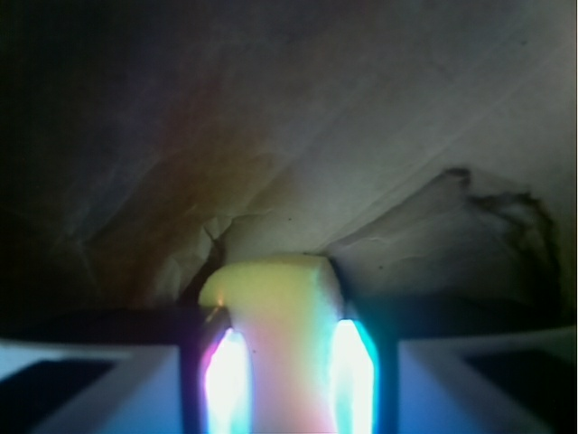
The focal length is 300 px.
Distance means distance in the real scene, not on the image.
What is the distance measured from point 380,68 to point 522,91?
0.90 inches

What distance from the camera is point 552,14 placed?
0.04m

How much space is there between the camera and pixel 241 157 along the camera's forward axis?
6.7cm

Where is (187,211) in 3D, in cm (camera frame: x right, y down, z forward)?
(-2.2, -0.3, 7.5)

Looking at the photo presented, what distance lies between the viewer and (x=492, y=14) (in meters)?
0.04

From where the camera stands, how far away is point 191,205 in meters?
0.07

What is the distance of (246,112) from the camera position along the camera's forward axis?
62mm

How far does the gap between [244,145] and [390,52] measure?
0.109 feet

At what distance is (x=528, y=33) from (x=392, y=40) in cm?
2.1

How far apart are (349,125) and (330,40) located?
0.02m

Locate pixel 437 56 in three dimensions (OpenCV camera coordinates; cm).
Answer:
(2.7, -2.8, 4.7)

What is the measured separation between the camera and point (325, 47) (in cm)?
5.3

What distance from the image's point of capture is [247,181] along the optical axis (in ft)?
0.22

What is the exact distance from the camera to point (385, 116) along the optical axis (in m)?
0.05

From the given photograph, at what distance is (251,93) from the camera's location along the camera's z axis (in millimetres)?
61

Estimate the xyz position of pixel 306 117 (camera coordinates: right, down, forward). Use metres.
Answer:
(0.006, -0.020, 0.059)

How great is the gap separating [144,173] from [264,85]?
0.04 m
